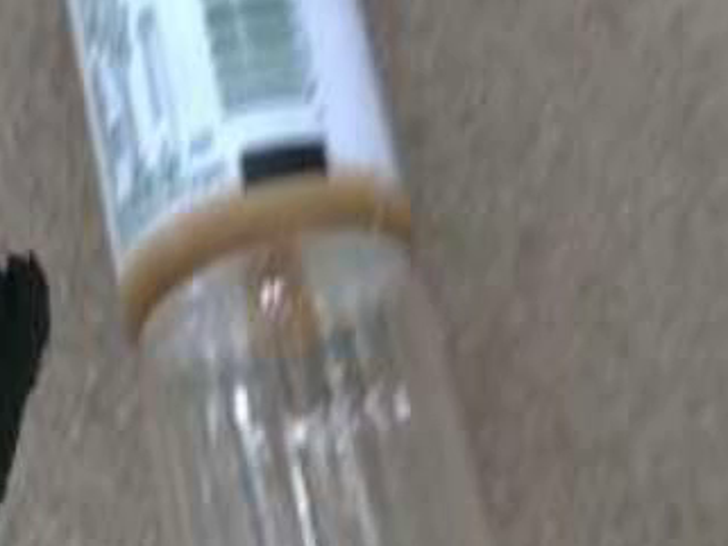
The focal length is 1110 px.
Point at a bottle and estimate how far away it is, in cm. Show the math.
Location: (289, 327)
Opposite edges: (126, 317), (416, 264)
Size in the image = √((416 - 126)² + (317 - 264)²) = 295 px
Actual size ≈ 4.6 cm
Distance = focal length × actual size / size in the image = 1110 × 4.6 / 295 = 17.3 cm
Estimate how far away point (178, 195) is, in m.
0.168
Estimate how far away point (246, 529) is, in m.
0.162
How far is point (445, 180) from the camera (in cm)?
22.3
